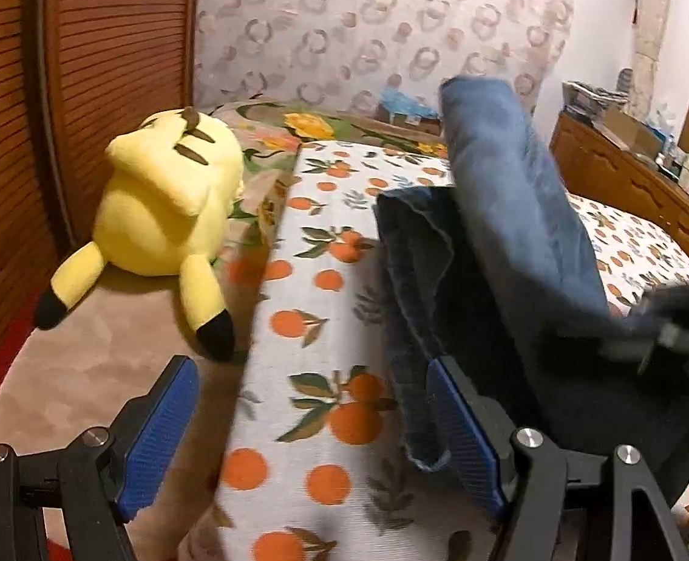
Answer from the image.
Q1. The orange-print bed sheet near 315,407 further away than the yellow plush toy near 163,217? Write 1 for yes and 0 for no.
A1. 0

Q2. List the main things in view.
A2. Plush toy, denim clothing, printed cloth, slatted doors, curtain, wooden cabinet, gripper jaws

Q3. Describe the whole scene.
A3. A dark gripper with blue pads reaches over a surface covered in a white cloth printed with oranges and leaves, where a piece of blue denim is partly raised. A yellow plush toy sits to the left beside brown slatted doors. A patterned curtain hangs in the background, and a wooden cabinet with clutter on top stands to the right.

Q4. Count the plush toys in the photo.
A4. There is one plush toy.

